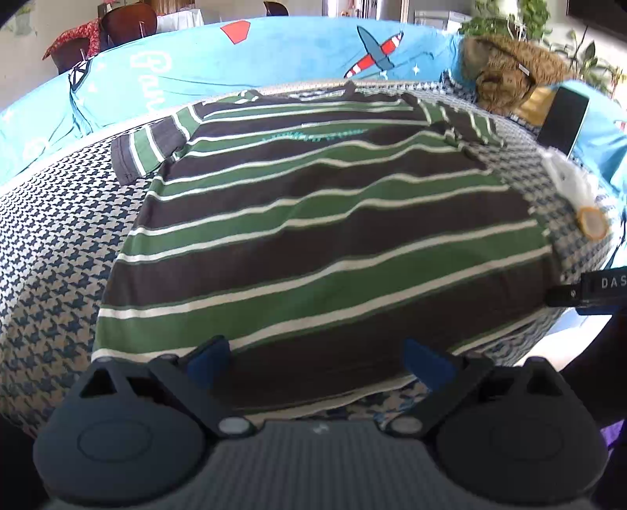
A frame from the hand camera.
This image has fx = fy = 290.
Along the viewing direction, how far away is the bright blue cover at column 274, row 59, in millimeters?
Approximately 461 millimeters
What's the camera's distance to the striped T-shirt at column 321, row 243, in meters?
Approximately 0.20 meters
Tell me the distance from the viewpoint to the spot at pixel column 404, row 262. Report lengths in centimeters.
Approximately 19 centimeters
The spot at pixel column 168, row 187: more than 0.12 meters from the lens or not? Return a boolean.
True
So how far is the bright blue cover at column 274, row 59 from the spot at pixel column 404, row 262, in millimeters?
Approximately 514 millimeters
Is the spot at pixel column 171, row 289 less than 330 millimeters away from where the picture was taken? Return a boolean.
True
